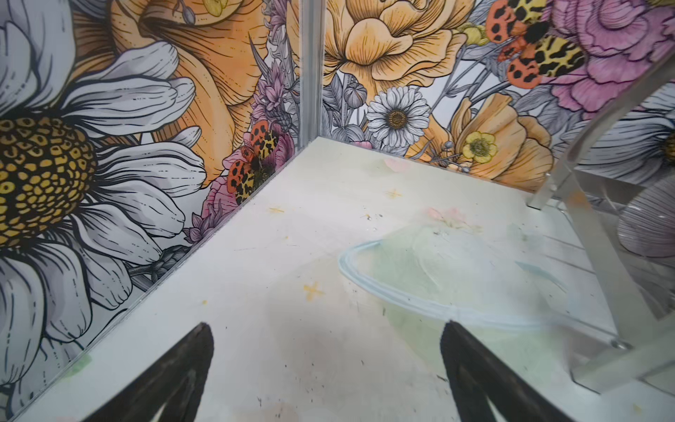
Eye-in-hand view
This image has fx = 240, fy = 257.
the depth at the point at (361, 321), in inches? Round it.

10 inches.

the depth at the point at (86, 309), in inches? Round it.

9 inches.

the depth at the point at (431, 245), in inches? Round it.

13 inches.

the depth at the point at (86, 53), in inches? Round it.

7 inches.

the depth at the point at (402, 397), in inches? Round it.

8 inches.

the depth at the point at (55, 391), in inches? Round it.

7 inches.

